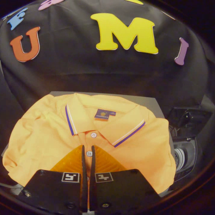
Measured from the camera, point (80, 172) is 3 inches away.
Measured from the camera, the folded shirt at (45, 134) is 6 inches away.
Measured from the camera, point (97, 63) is 21 inches away.
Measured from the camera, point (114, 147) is 6 inches away.
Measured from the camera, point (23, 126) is 6 inches away.
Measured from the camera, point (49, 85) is 25 inches away.
